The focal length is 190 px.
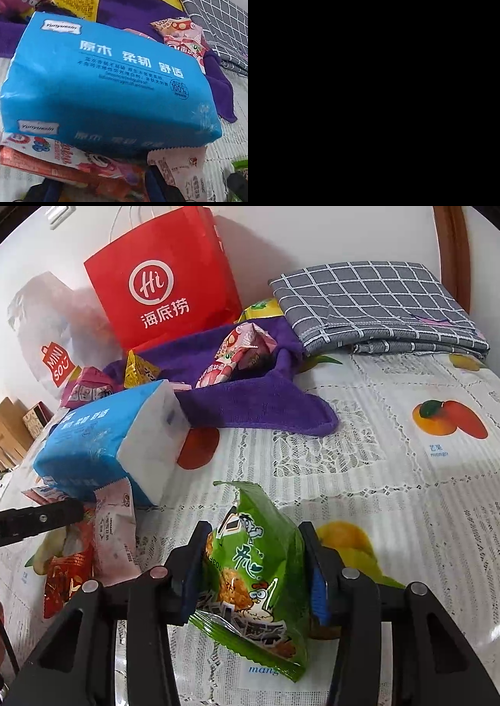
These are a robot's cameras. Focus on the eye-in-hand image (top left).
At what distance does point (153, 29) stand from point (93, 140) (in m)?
0.240

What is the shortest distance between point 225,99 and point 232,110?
0.093 feet

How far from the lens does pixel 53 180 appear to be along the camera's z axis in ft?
0.297

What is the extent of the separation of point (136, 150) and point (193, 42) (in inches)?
7.63

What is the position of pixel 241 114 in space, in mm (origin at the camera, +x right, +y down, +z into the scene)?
(209, 17, 281)

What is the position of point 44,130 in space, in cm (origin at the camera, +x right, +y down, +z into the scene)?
(-4.5, 1.7, 9.8)

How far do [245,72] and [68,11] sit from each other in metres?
0.422

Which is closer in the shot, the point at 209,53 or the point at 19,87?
the point at 19,87

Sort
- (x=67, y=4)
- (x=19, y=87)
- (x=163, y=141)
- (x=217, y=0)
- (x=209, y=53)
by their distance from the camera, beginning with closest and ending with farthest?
1. (x=19, y=87)
2. (x=163, y=141)
3. (x=67, y=4)
4. (x=209, y=53)
5. (x=217, y=0)

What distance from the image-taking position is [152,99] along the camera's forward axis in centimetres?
10.9

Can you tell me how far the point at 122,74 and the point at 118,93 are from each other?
0.014 metres

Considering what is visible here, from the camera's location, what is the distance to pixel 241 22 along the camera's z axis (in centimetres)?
45.6

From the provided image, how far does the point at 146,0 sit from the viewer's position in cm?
31.9

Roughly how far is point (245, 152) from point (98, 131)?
0.775 feet

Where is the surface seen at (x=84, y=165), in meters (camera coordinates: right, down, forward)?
(-0.022, 0.037, 0.100)

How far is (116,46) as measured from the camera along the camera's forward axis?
0.123m

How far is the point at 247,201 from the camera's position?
13.4 cm

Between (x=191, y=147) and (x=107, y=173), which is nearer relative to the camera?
(x=107, y=173)

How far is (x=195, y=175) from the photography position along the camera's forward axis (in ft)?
0.431

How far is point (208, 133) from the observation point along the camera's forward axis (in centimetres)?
12.5

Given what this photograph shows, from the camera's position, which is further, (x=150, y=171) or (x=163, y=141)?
(x=163, y=141)

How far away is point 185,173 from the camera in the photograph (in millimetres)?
131

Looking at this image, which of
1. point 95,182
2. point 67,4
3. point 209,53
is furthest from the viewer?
point 209,53
